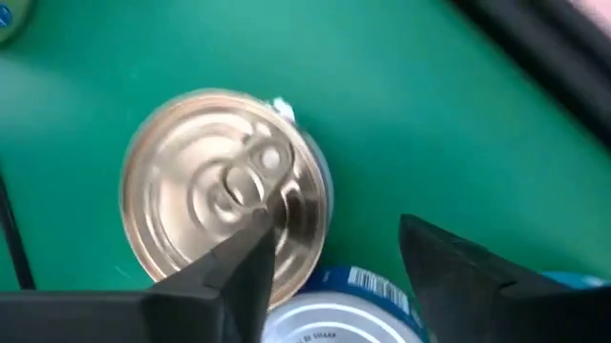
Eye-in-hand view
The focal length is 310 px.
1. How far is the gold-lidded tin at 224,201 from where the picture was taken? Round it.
Around 12 centimetres.
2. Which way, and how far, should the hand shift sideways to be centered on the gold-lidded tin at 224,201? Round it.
Left 4 centimetres.
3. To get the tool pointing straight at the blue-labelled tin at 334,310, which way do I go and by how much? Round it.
Left 0 centimetres, then down 4 centimetres.
